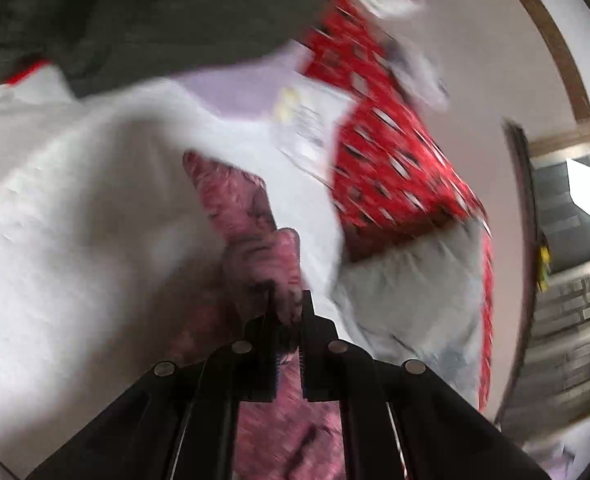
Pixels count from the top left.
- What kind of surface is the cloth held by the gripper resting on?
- It is resting on a white, soft-looking fabric surface, like a bed cover.
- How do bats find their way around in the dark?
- Many bats make high-pitched sounds and listen for the echoes.
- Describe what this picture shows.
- A black two-jaw gripper holds a bunched, dark red patterned cloth over white fabric, with a bright red patterned fabric, a grey cushion-like item and other fabrics nearby.
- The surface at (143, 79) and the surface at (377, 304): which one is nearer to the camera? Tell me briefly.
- Going with the surface at (143, 79).
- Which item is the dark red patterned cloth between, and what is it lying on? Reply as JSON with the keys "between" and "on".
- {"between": "the black gripper jaws", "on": "the white fabric"}
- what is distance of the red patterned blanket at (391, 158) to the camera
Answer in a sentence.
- That's 15.7 in.
